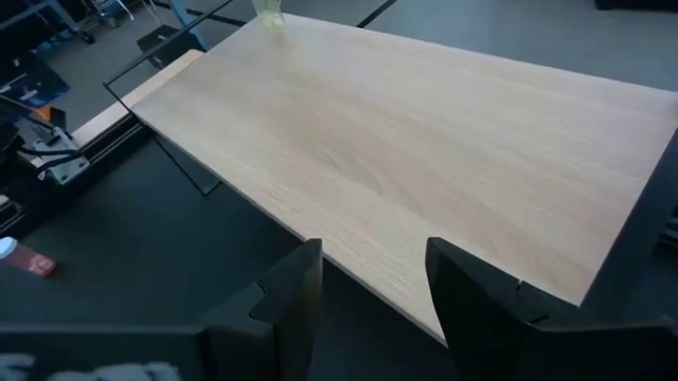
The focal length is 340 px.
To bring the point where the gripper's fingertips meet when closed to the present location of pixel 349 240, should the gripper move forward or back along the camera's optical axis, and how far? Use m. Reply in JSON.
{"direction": "forward", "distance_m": 0.079}

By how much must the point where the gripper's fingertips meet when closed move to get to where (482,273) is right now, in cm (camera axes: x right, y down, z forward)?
(2.1, 0.0, -3.2)

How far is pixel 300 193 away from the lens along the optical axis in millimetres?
219

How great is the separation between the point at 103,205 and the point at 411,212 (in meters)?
0.485

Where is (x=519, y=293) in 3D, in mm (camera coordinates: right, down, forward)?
(36, 20, 67)

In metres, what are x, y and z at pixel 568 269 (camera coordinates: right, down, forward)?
(0.101, 0.034, 0.151)

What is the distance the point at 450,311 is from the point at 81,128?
76.6 cm

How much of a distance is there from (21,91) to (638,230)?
12.350 feet

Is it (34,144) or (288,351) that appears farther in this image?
(34,144)

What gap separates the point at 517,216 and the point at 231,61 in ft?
1.001

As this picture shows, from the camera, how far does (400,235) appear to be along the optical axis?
0.598 ft

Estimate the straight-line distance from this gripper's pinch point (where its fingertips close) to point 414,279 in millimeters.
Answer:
67

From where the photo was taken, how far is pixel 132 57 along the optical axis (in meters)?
2.876

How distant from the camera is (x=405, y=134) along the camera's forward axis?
227mm

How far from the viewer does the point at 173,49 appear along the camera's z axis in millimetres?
2403

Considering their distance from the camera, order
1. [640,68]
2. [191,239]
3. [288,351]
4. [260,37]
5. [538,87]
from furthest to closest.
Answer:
[640,68], [191,239], [260,37], [538,87], [288,351]

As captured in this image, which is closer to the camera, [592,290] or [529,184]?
[592,290]

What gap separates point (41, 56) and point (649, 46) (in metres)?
4.853

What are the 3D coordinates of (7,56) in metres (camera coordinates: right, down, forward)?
(-2.935, -1.200, 3.003)

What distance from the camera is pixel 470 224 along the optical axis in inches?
6.92

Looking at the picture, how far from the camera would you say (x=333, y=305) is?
1.056 ft

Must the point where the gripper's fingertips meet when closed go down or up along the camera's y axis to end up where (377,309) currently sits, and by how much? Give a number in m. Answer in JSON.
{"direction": "down", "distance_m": 0.088}

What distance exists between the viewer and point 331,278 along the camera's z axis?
1.109ft

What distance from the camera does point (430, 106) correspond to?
9.32 inches

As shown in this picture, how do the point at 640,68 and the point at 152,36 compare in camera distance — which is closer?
the point at 640,68

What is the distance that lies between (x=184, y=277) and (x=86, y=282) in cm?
13.8

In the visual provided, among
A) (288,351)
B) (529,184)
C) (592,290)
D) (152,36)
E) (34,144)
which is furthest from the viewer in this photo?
(152,36)
